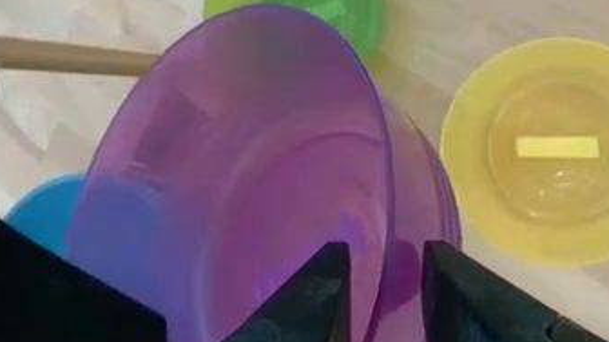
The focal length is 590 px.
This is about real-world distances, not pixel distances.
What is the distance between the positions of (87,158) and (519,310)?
48.2cm

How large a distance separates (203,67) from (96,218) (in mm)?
60

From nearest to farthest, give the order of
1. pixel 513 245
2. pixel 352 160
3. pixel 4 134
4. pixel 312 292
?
pixel 312 292 → pixel 352 160 → pixel 513 245 → pixel 4 134

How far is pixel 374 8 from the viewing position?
0.36 m

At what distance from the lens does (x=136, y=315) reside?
0.17m

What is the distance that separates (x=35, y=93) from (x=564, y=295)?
45.8 centimetres

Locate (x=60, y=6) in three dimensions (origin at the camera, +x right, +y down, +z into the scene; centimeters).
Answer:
(-20.5, -13.9, 50.8)

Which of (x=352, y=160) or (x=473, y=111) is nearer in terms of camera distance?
(x=352, y=160)

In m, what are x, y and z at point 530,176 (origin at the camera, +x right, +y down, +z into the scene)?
(0.134, 0.003, 0.339)

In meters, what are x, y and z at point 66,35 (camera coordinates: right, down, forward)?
(-0.200, -0.115, 0.507)

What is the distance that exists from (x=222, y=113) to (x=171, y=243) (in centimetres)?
4.5

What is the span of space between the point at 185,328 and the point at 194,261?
0.02 m

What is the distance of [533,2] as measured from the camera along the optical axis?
0.33m

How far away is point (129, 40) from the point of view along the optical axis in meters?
0.48

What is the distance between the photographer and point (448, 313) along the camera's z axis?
0.295 feet

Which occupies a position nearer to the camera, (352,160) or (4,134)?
(352,160)

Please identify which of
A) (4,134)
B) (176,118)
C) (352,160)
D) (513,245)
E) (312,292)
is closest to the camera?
(312,292)

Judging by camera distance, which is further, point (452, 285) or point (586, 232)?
point (586, 232)

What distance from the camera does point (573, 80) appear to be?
323 millimetres

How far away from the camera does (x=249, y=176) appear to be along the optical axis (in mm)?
185

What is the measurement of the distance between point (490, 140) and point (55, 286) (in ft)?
0.86

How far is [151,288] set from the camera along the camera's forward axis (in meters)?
0.18

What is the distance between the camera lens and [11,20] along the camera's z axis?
537 mm
